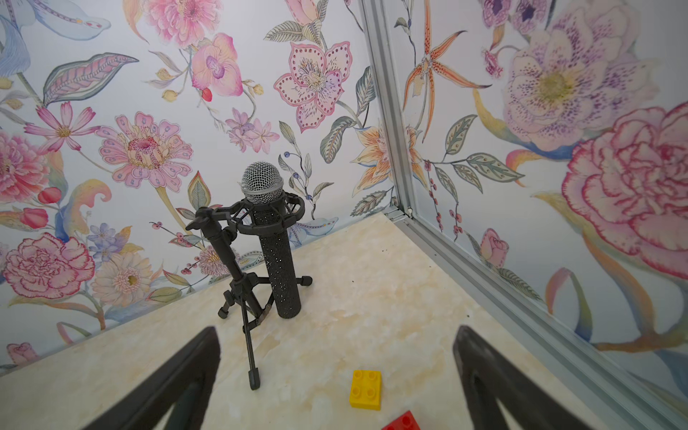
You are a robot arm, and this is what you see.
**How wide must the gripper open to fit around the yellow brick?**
3.2 cm.

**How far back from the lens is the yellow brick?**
25.9 cm.

